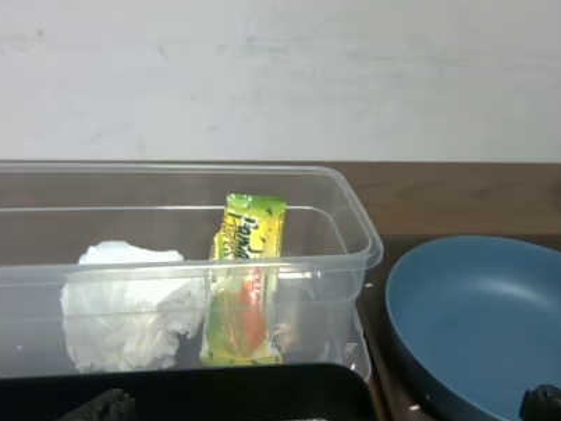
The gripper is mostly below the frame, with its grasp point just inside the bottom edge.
- The dark-blue bowl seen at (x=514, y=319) — depth?
- 0.365 metres
- What's the straight-line gap from fingertip to the tissue?
- 0.180 metres
- how far left-right is the dark-blue bowl relative to the hand
- right: 0.151 metres
